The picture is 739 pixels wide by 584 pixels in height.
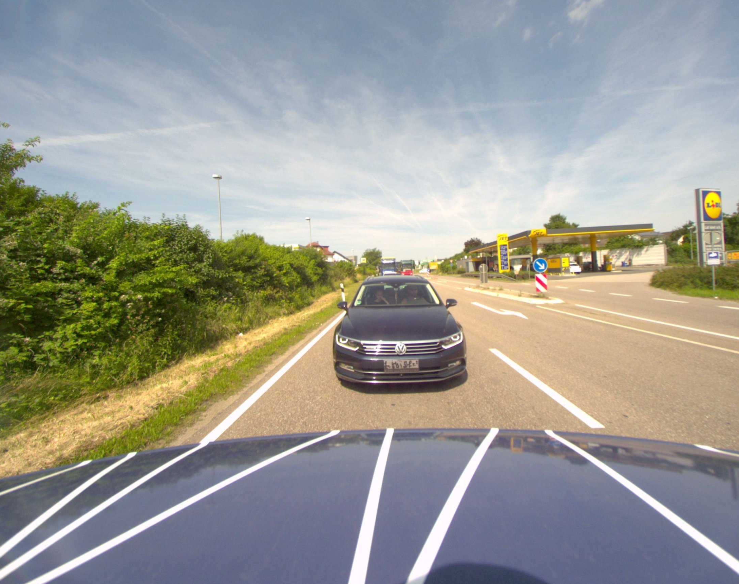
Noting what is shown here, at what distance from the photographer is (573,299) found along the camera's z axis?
14.4 metres

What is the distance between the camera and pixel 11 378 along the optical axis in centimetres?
549

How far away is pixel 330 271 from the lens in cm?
2949

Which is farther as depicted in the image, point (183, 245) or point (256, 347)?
point (183, 245)

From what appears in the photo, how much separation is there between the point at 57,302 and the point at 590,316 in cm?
1342

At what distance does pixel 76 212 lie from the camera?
8.69 m

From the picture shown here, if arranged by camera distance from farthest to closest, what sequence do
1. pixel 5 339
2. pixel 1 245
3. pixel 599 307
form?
pixel 599 307
pixel 1 245
pixel 5 339

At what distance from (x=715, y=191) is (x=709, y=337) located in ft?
65.4

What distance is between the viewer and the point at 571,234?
37.1 metres

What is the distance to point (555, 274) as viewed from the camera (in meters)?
37.6

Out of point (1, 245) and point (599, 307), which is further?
point (599, 307)

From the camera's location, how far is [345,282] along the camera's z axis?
116ft

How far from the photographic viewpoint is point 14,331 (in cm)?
579

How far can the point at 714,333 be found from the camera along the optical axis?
6.57 meters

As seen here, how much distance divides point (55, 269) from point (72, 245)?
22.7 inches

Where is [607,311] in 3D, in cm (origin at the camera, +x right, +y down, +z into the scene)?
(847, 67, 1045)

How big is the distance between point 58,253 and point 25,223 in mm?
878

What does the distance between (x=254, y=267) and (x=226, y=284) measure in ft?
8.79

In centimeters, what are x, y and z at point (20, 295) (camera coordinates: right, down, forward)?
(-622, 4, 601)

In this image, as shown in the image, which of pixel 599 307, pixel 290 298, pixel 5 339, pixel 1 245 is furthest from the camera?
pixel 290 298

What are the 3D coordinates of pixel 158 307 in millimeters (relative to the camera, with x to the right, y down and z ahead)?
(-5211, 372, 8126)

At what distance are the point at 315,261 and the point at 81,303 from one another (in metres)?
19.3

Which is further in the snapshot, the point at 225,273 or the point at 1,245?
the point at 225,273
